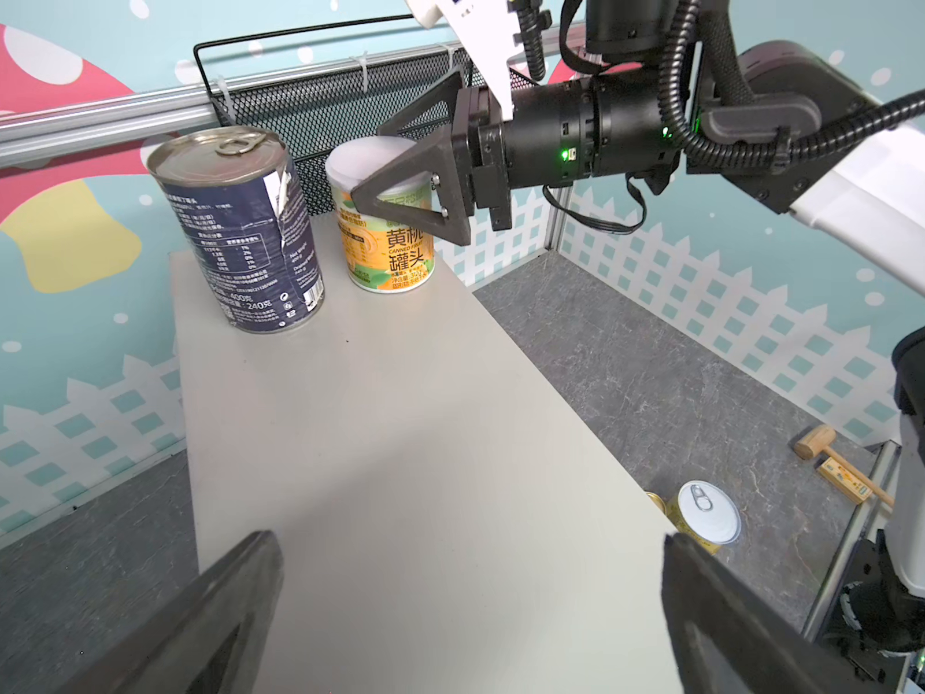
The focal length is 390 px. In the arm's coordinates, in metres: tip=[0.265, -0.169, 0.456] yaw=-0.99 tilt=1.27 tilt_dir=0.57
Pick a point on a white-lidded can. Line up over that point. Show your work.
White-lidded can: pixel (392, 252)
Spot straight below the gripper: (461, 648)
Gap right in the picture: about -0.051 m
Gap up in the picture: about 0.216 m
Picture right, in the arm's axes = (cos(yaw), sin(yaw)) = (cos(-0.99), sin(-0.99)) = (0.549, -0.836)
Picture up, in the arm's axes = (-sin(yaw), cos(yaw)) = (0.836, 0.549)
Move = gap right * picture right + gap up * picture up = -0.051 * (0.549, -0.836) + 0.216 * (0.836, 0.549) = (0.153, 0.161) m
Goal = tip + move = (0.265, -0.169) + (0.153, 0.161) = (0.418, -0.008) m
Length of the move = sqrt(0.153^2 + 0.161^2) = 0.222 m
Already lined up (within 0.02 m)? 0.222 >= 0.02, so no
